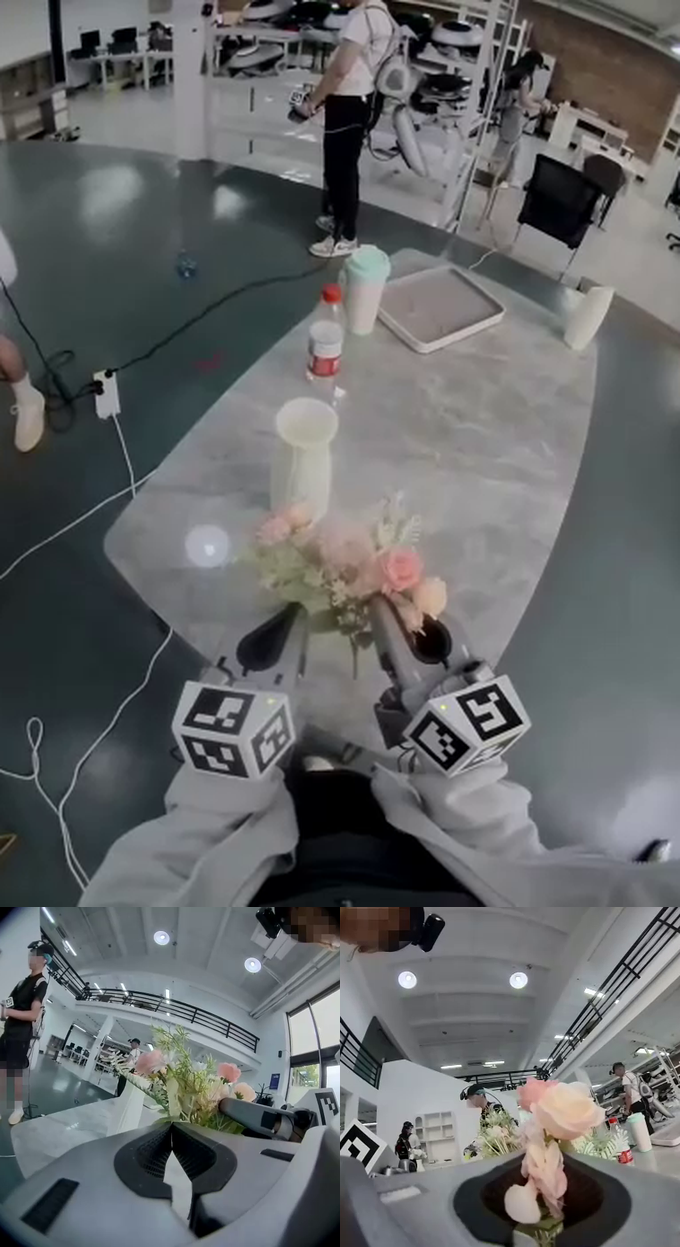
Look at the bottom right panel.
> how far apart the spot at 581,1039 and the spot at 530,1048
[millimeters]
3859
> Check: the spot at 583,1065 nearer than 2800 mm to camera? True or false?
False.
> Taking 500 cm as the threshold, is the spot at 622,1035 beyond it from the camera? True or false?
False.
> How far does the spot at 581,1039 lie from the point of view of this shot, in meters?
3.817
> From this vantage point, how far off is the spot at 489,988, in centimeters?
506.8
